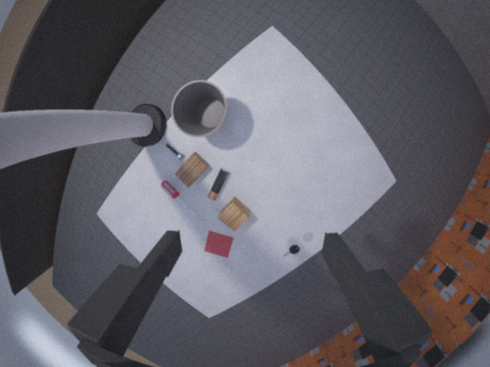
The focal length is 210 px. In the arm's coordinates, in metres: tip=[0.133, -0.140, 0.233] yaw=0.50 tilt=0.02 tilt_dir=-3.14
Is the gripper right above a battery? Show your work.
Battery: at (218, 183)
Where the gripper would land: (255, 173)
Gap right in the image ~ -0.070 m
Gap up in the image ~ -0.018 m
Image right, in the arm's axes = (cos(yaw), sin(yaw)) = (cos(0.50), sin(0.50)) = (0.878, 0.479)
Image up, in the arm's axes = (-sin(yaw), cos(yaw)) = (-0.479, 0.878)
Move = gap right * image right + gap up * image up = -0.070 * (0.878, 0.479) + (-0.018) * (-0.479, 0.878) = (-0.053, -0.049) m
Goal = tip + move = (0.133, -0.140) + (-0.053, -0.049) = (0.080, -0.189) m
Distance to move = sqrt((-0.053)**2 + (-0.049)**2) = 0.072 m
Lined up (within 0.02 m)? 0.072 >= 0.02, so no
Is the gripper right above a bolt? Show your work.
Bolt: at (175, 152)
Where the gripper would land: (255, 173)
Gap right in the image ~ -0.159 m
Gap up in the image ~ 0.042 m
Image right, in the arm's axes = (cos(yaw), sin(yaw)) = (cos(0.50), sin(0.50)) = (0.878, 0.479)
Image up, in the arm's axes = (-sin(yaw), cos(yaw)) = (-0.479, 0.878)
Move = gap right * image right + gap up * image up = -0.159 * (0.878, 0.479) + 0.042 * (-0.479, 0.878) = (-0.160, -0.039) m
Goal = tip + move = (0.133, -0.140) + (-0.160, -0.039) = (-0.027, -0.179) m
Distance to move = sqrt((-0.160)**2 + (-0.039)**2) = 0.165 m
Lined up (within 0.02 m)? 0.165 >= 0.02, so no
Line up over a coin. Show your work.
Coin: at (307, 237)
Where the gripper would land: (255, 173)
Gap right in the image ~ 0.118 m
Gap up in the image ~ -0.143 m
Image right, in the arm's axes = (cos(yaw), sin(yaw)) = (cos(0.50), sin(0.50)) = (0.878, 0.479)
Image up, in the arm's axes = (-sin(yaw), cos(yaw)) = (-0.479, 0.878)
Move = gap right * image right + gap up * image up = 0.118 * (0.878, 0.479) + (-0.143) * (-0.479, 0.878) = (0.172, -0.069) m
Goal = tip + move = (0.133, -0.140) + (0.172, -0.069) = (0.305, -0.209) m
Distance to move = sqrt(0.172**2 + (-0.069)**2) = 0.185 m
Lined up before the move (within 0.02 m)? 0.185 >= 0.02, so no
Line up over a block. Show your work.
Block: at (234, 214)
Where the gripper would land: (255, 173)
Gap right in the image ~ -0.037 m
Gap up in the image ~ -0.072 m
Image right, in the arm's axes = (cos(yaw), sin(yaw)) = (cos(0.50), sin(0.50)) = (0.878, 0.479)
Image up, in the arm's axes = (-sin(yaw), cos(yaw)) = (-0.479, 0.878)
Move = gap right * image right + gap up * image up = -0.037 * (0.878, 0.479) + (-0.072) * (-0.479, 0.878) = (0.002, -0.081) m
Goal = tip + move = (0.133, -0.140) + (0.002, -0.081) = (0.135, -0.221) m
Distance to move = sqrt(0.002**2 + (-0.081)**2) = 0.081 m
Lined up before the move (within 0.02 m)? 0.081 >= 0.02, so no
